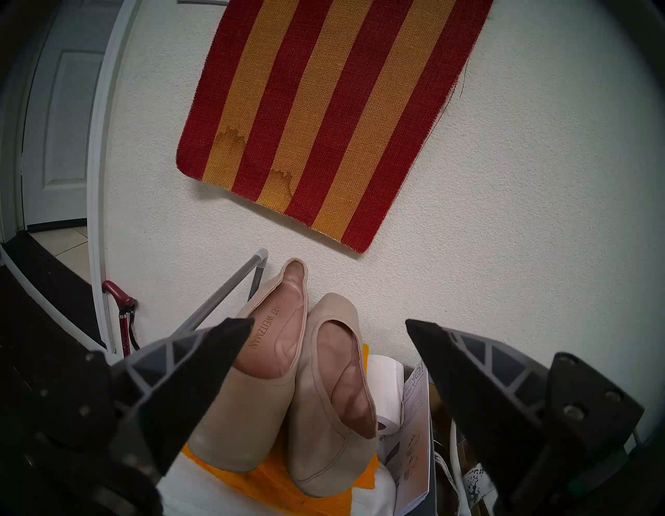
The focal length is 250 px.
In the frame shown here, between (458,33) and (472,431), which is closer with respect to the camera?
(472,431)

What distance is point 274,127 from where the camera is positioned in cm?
36.5

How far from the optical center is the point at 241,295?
50.0cm

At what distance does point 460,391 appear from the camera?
7.7cm

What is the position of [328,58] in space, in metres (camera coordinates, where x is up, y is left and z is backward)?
(0.270, 0.002, -0.316)

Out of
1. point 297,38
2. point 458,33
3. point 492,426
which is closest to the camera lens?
point 492,426

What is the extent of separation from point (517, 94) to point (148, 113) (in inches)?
23.45

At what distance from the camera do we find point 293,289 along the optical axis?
335mm

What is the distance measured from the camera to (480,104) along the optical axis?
0.31m

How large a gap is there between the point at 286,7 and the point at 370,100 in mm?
180

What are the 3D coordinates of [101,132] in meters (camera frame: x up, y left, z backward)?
(0.248, 0.456, -0.410)

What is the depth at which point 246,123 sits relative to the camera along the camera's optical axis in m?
0.36

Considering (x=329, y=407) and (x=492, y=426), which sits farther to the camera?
(x=329, y=407)

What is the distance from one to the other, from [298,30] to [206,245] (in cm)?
38.7

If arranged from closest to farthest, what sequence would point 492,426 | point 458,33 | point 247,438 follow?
point 492,426
point 247,438
point 458,33

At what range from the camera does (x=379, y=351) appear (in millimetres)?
492

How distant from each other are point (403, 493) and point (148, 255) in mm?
612

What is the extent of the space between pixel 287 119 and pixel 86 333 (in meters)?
0.96

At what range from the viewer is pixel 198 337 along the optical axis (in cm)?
8.4

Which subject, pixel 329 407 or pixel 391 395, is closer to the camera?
pixel 329 407

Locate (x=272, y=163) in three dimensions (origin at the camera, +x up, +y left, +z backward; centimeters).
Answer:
(14.6, 9.0, -38.6)

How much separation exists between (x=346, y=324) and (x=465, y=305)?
23.4 cm

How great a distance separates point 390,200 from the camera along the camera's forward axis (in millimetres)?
371
